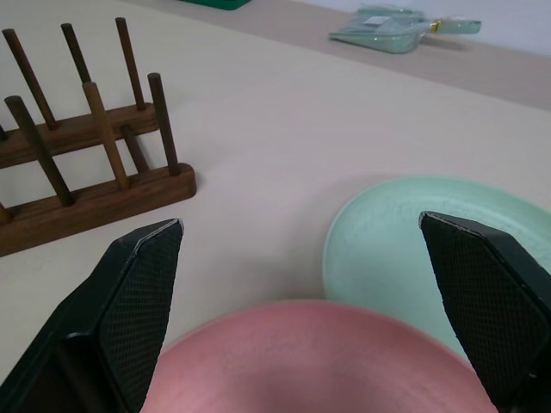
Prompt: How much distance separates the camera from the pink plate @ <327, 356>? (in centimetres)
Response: 16.2 cm

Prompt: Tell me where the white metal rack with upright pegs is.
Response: The rack is brown and wooden, at the left.

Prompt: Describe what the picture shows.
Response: A gripper's two black, textured fingers reach over a pale tabletop holding round pastel dishes, with a rack of upright pegs to the left and a few items farther back.

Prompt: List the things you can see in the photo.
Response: A wooden peg rack, a pink plate, a mint green plate, a translucent teal item, part of a green object and two black gripper fingers on a pale surface.

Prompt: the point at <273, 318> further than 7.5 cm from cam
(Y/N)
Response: Y

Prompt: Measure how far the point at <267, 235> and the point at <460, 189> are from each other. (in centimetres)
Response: 15.4 cm

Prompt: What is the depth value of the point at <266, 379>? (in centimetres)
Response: 16.1 cm

